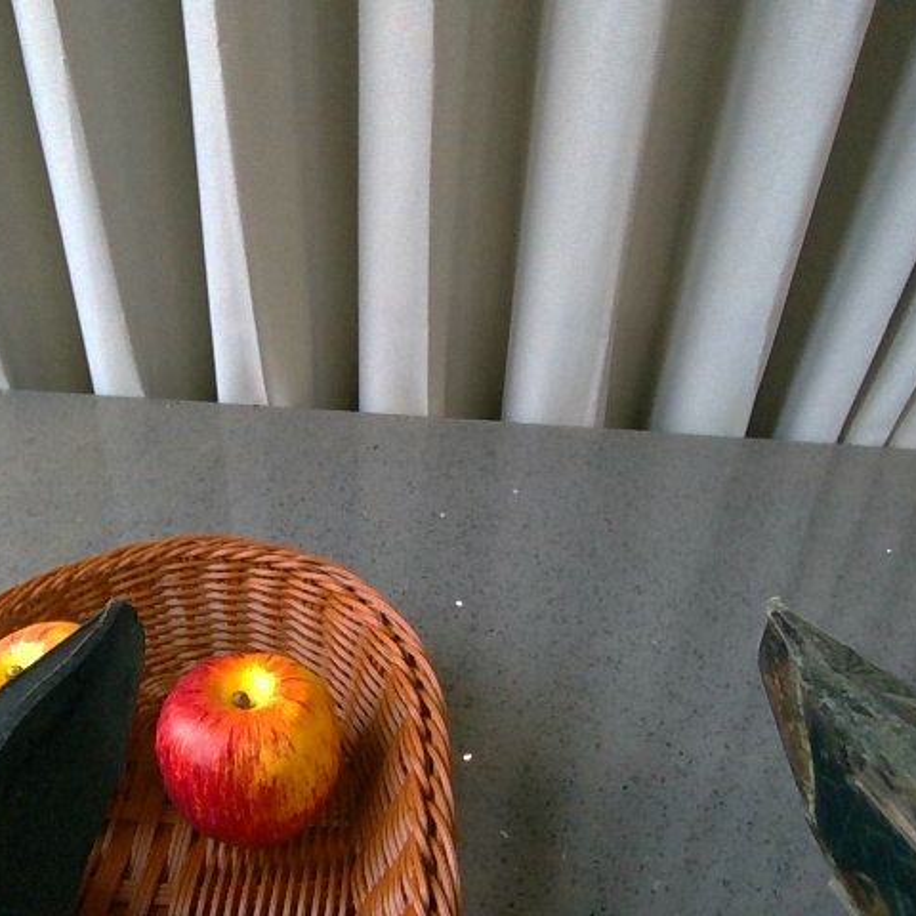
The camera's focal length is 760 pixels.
Distance, please: fingertips to the apple at column 247, row 726. [inches] Just the number. 8.2
What forward advance puts the fingertips level with the wicker basket at column 212, row 596, in inches? Just the number. 9.4
Is the wicker basket at column 212, row 596 to your left, gripper-wise? (yes/no) Yes
